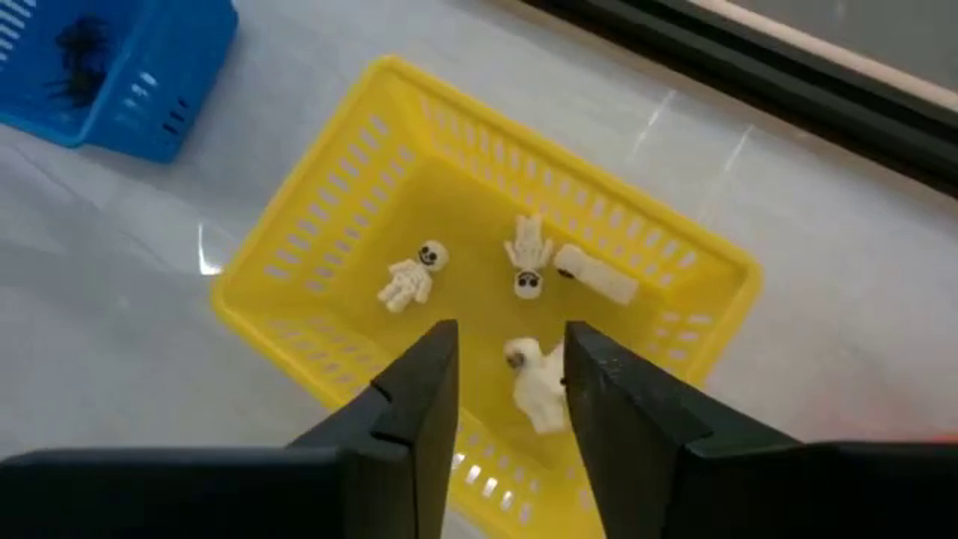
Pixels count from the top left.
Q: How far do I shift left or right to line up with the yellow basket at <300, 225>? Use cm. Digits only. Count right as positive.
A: -7.8
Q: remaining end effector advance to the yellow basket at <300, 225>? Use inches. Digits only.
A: 3.3
